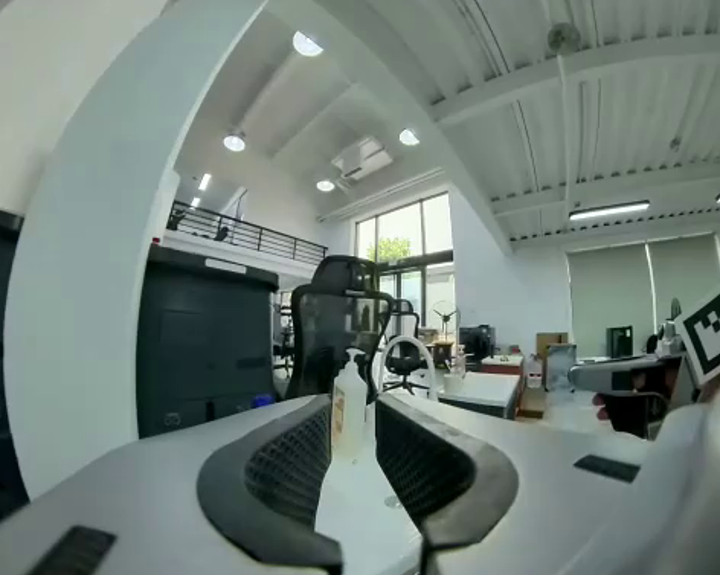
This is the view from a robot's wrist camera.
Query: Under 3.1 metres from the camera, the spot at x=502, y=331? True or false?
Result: false
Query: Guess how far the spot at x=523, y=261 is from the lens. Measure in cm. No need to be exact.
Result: approx. 432 centimetres
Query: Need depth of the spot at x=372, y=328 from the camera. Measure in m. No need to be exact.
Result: approx. 1.16 metres
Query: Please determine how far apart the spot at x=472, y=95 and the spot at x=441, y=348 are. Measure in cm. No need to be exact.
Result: approx. 432 centimetres
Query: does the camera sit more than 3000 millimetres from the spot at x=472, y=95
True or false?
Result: false
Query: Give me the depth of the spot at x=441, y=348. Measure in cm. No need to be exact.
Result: approx. 459 centimetres
